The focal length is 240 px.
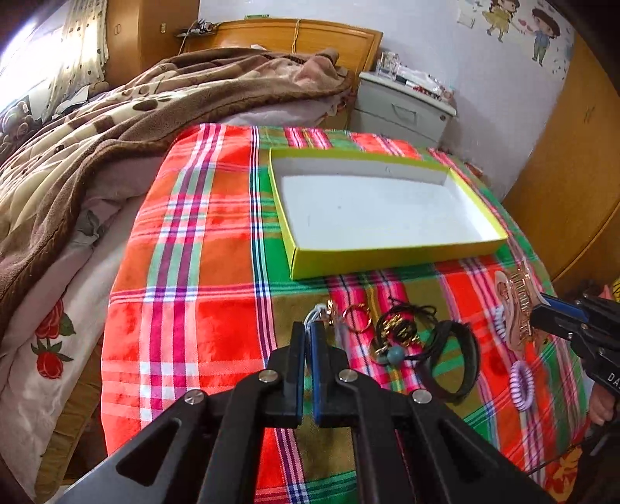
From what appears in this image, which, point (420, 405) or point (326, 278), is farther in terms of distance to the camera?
point (326, 278)

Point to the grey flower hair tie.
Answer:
(316, 316)

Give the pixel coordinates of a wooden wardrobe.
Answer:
(574, 175)

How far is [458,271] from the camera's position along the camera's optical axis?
0.701 ft

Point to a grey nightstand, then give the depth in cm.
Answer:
[403, 109], 72.1 cm

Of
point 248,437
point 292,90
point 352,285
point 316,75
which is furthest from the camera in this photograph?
point 316,75

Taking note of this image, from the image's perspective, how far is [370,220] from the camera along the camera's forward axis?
232mm

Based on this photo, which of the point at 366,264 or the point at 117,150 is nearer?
the point at 366,264

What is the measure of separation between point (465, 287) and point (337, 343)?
0.493 feet

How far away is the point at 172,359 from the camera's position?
0.411 feet

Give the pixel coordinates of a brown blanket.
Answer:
[116,128]

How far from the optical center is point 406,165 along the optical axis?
0.949 ft

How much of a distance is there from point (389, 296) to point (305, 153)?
17.9 cm

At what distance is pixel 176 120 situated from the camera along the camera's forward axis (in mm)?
351

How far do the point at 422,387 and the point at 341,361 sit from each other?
10.0 cm

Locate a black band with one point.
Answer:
(453, 361)

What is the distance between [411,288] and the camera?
0.619ft

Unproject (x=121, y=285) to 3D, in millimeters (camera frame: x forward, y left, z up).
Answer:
(147, 147, -15)

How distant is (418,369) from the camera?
0.147 meters

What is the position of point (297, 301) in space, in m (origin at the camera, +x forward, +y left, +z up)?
(0.165, 0.006, -0.024)

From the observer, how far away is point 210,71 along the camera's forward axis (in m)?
0.692

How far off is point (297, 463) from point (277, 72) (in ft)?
3.801
